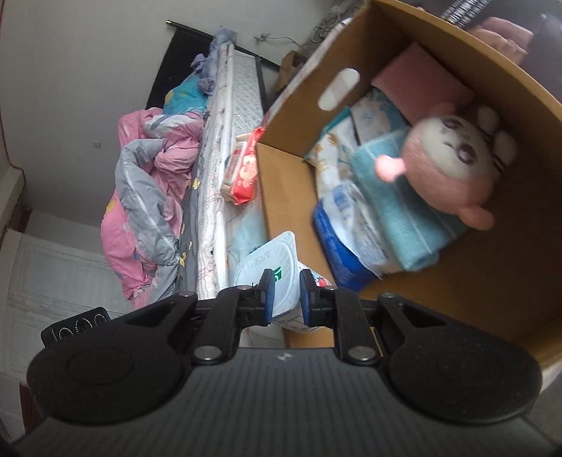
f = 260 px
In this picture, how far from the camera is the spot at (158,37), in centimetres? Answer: Roughly 144.2 cm.
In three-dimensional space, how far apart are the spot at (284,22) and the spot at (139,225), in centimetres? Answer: Straight line: 164.2 cm.
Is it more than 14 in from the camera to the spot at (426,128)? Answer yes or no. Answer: no
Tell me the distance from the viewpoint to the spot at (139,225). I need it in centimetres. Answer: It's about 106.4 cm away.
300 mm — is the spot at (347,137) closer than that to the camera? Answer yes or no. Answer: no
